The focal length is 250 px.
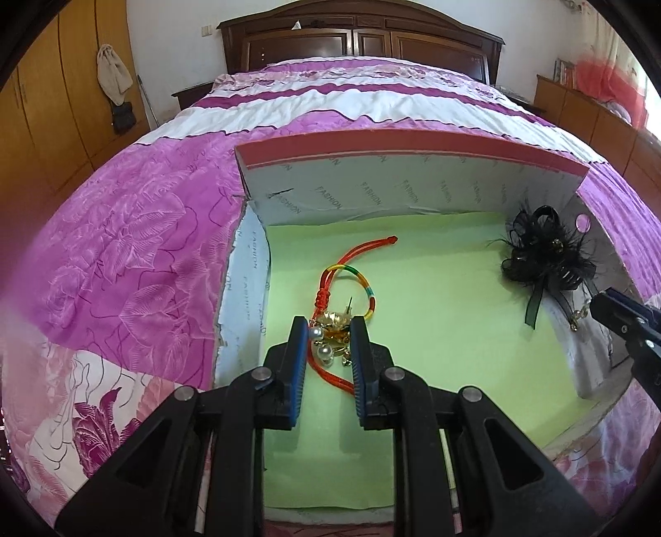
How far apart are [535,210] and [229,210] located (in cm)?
26.3

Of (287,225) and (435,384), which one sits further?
(287,225)

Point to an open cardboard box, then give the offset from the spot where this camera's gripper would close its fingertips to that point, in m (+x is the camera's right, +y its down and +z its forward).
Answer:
(372, 190), offset (0.028, -0.080, 0.019)

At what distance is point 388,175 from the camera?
14.1cm

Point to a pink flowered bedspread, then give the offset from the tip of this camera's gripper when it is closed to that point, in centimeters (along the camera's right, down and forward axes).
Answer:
[136, 256], offset (-15.7, -4.1, 3.8)

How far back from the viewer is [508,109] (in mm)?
660

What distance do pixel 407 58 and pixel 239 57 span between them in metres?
1.14

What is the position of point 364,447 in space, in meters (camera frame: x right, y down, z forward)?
(0.018, 0.086, 0.096)

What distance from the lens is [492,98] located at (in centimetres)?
77.5

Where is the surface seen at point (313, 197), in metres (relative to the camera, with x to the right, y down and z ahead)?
(-0.008, -0.040, 0.149)

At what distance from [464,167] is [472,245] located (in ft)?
0.21

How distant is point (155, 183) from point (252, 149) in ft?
0.76

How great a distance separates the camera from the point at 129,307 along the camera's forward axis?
14.6 centimetres

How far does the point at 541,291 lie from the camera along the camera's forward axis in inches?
5.39

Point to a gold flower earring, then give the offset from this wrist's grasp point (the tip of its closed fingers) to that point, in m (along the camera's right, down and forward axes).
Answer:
(334, 326), offset (0.004, -0.002, -0.001)

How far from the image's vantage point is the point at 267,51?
1206 mm

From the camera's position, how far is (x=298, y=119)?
0.34m

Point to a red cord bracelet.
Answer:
[351, 272]

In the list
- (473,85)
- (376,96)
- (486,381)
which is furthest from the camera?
(473,85)

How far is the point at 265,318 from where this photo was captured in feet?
0.47

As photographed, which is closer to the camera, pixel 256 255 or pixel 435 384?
pixel 435 384
